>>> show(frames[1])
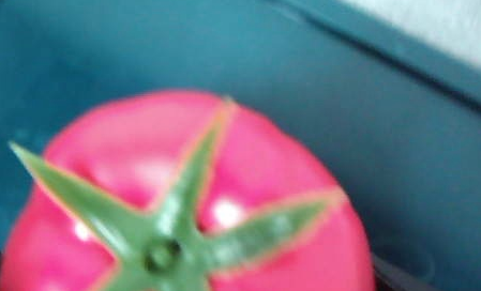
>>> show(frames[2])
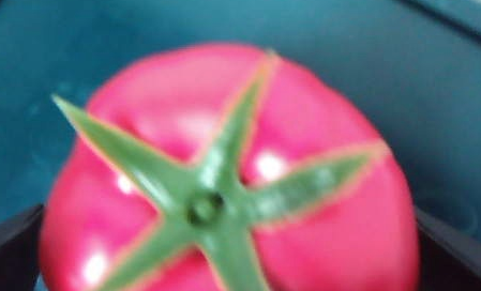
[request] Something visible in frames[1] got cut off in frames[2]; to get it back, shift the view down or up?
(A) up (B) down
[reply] (A)
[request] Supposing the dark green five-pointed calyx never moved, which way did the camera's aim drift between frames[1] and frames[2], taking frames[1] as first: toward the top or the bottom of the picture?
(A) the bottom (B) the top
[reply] (A)
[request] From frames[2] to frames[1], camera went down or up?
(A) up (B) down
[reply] (A)
